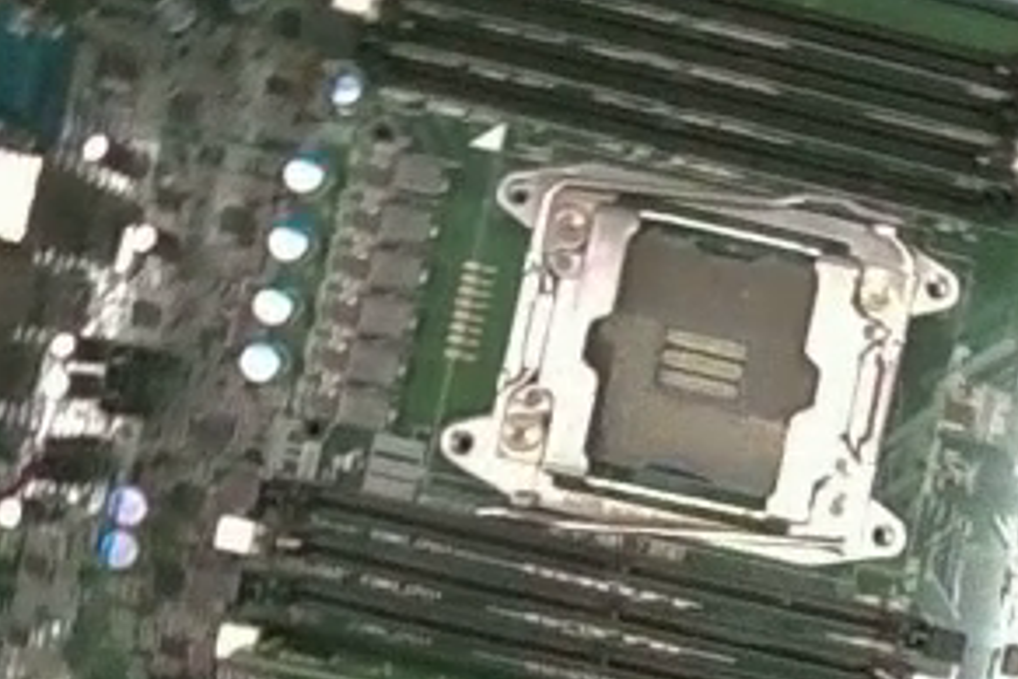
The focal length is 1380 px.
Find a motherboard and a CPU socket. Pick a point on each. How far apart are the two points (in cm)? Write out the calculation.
Motherboard: at (557, 411), depth ≈ 29.8 cm
CPU socket: at (697, 379), depth ≈ 30.4 cm
Difference in the image plane ≈ 3.1 cm
Depth difference = 30.4 − 29.8 = 0.6 cm
Total distance = √(difference in the image plane² + depth difference²) = √(3.1² + 0.6²) = 3.2 cm
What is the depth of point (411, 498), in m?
0.30
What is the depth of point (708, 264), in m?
0.30
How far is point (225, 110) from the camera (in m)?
0.30
